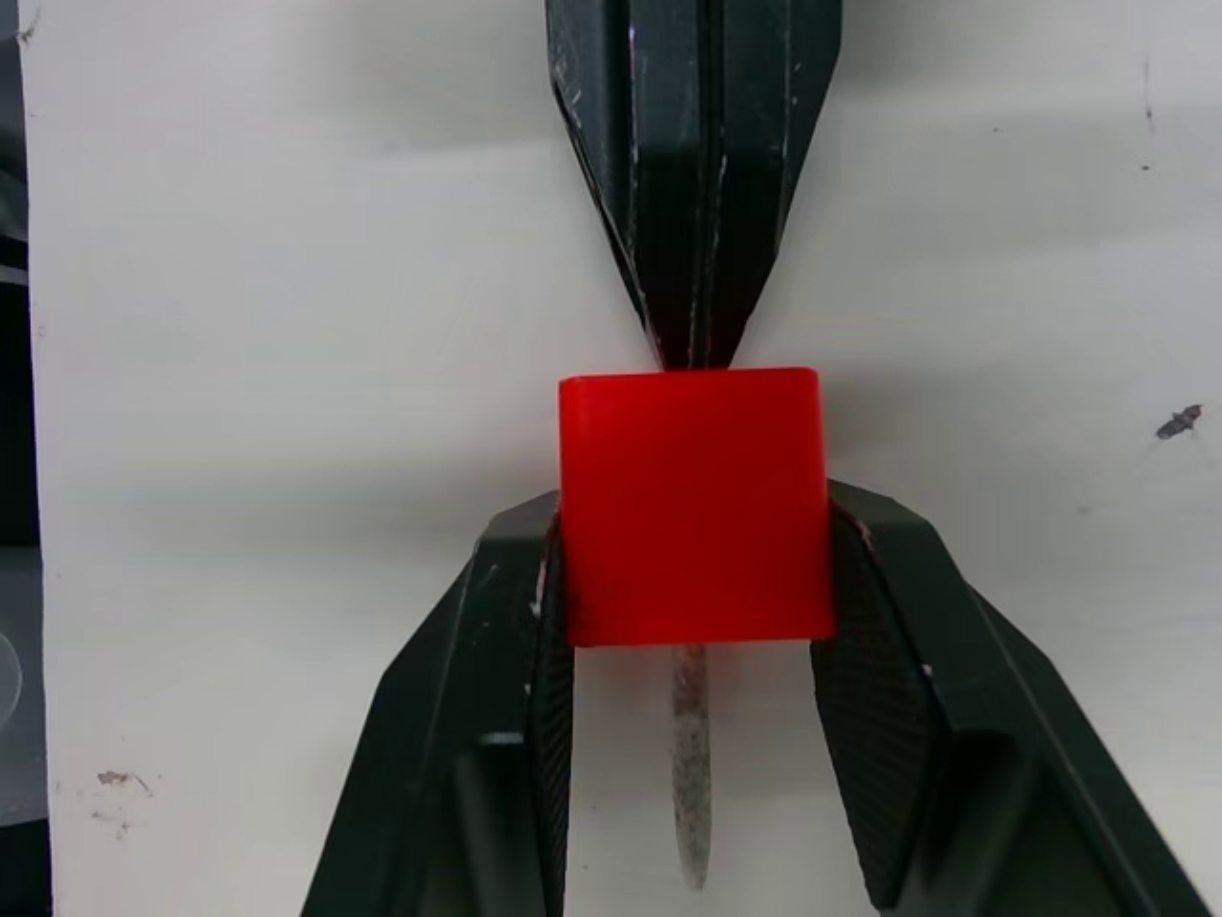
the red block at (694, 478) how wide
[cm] 2.8
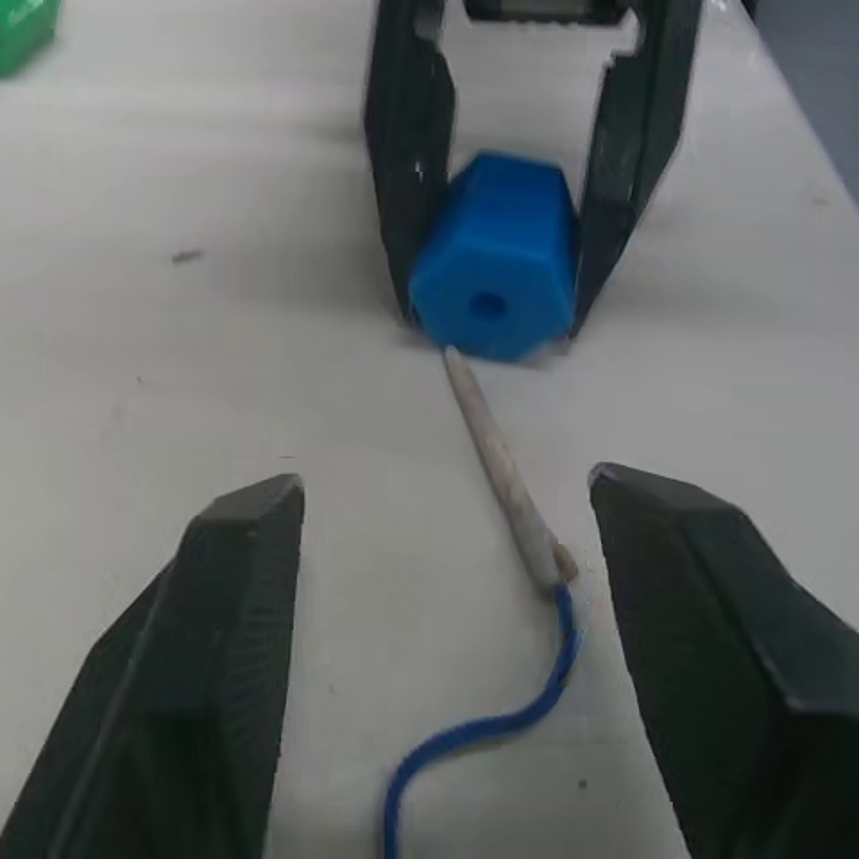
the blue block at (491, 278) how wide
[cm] 2.8
